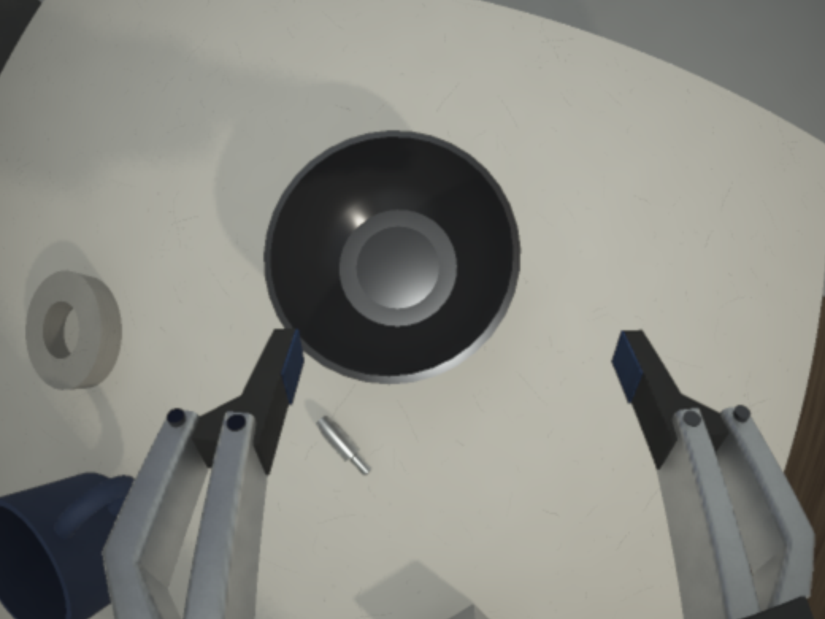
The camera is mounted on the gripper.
Which of the two, the plug or the roll of tape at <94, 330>, is closer to the fingers of the gripper?

The plug

Should the TCP slide left or right to align with the bowl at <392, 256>?

Left

Please report the left/right offset of the mug from the gripper.

16.9 cm to the left

What lateral offset do the fingertips have to make up to be aligned with the surface at <419, 151>?

1.3 cm to the left

To get my fingers lined up with the surface at <80, 419>, which way and how far do I move sideways?

21.2 cm to the left

How far ahead of the fingertips is the surface at <80, 419>, measured along the gripper's pointing direction?

4.0 cm

